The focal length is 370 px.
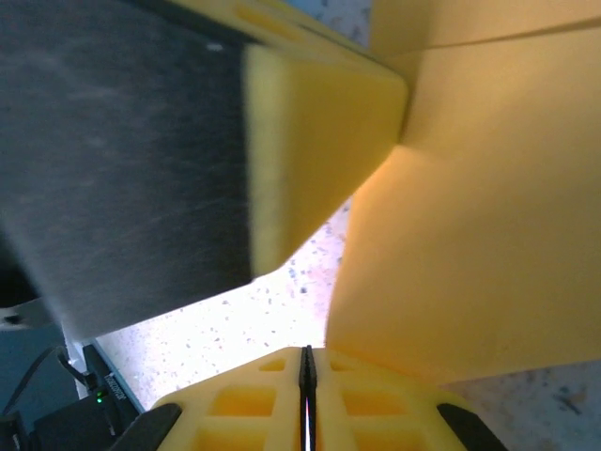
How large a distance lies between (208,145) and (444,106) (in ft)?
0.152

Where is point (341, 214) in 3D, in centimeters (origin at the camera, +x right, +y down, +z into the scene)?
(1.0, -0.4, 9.1)

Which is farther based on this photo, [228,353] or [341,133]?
[228,353]

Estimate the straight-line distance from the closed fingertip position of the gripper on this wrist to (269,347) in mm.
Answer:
40

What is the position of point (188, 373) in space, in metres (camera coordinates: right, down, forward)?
(-0.062, 0.078, 0.199)

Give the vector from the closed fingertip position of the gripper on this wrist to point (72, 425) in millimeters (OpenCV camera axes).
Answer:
(-201, 136, 223)

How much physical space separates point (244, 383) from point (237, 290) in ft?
0.230

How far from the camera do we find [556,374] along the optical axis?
62 millimetres

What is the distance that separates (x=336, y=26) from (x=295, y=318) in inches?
3.16

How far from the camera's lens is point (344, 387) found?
0.069 meters

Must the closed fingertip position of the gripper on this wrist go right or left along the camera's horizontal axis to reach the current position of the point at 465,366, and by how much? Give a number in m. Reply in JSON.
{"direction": "right", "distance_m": 0.032}

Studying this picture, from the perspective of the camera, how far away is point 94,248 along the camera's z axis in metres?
0.047

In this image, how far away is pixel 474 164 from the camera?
65 mm

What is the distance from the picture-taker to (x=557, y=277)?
0.193 ft

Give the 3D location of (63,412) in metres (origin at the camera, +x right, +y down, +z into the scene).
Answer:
(-0.213, 0.164, 0.325)

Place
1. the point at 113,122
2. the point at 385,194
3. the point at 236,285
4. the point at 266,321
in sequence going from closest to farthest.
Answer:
the point at 113,122 < the point at 236,285 < the point at 385,194 < the point at 266,321

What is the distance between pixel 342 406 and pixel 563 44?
6.5 centimetres

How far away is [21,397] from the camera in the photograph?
356 millimetres

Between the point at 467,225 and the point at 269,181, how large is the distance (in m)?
0.041

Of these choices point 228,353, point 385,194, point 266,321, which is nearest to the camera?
point 385,194

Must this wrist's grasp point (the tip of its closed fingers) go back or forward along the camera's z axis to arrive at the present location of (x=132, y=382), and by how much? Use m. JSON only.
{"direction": "forward", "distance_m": 0.215}

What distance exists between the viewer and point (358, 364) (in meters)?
0.078

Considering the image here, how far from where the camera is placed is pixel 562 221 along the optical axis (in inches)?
2.23

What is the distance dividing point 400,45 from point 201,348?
0.514 feet

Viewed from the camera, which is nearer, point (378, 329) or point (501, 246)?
point (501, 246)

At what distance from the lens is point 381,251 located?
84 mm

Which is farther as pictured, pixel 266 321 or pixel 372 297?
pixel 266 321
